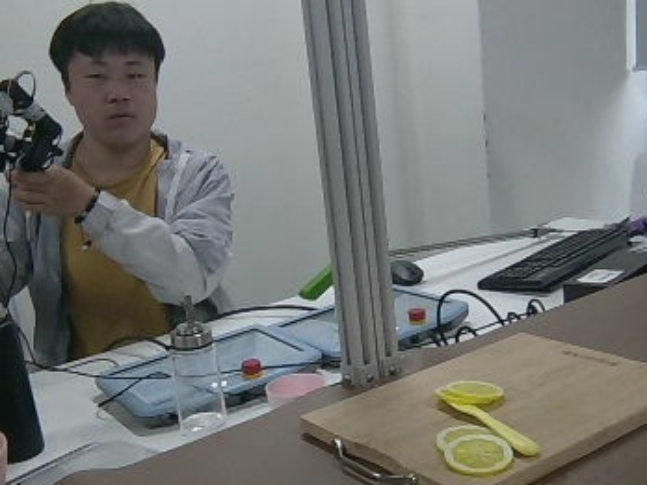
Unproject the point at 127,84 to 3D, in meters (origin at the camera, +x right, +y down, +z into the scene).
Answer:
(-0.347, -0.278, 1.561)

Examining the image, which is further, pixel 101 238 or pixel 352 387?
pixel 101 238

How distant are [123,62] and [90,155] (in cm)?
22.1

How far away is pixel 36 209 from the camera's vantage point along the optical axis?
1.42 meters

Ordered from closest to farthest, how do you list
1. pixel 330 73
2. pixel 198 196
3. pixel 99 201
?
pixel 330 73, pixel 99 201, pixel 198 196

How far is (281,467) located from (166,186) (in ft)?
3.19

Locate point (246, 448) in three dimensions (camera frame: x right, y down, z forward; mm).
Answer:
(-76, 203, 837)

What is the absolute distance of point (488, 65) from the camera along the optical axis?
277.2 cm

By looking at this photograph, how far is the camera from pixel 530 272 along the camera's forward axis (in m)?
1.66

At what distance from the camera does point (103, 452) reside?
1.03 metres

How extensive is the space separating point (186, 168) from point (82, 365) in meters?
0.44

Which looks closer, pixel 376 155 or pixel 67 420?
pixel 376 155

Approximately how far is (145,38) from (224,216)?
346mm

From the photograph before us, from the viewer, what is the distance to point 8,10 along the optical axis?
257.1cm

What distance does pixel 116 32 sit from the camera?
1.53 meters

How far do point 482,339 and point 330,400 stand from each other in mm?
246

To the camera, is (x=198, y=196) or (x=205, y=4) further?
(x=205, y=4)

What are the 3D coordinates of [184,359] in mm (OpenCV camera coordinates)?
(-165, 140, 1025)

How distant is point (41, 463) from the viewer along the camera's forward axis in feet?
3.61

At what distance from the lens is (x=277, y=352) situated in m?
1.33

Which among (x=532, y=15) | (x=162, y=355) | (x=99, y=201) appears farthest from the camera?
(x=532, y=15)

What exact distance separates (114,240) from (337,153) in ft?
2.29

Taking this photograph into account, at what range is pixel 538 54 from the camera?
290.4 cm
